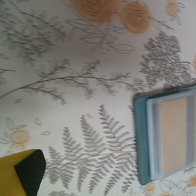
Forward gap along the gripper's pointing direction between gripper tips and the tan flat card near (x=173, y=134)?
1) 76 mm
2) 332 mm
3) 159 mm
1) 76 mm
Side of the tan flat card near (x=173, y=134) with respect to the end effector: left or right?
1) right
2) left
1) right
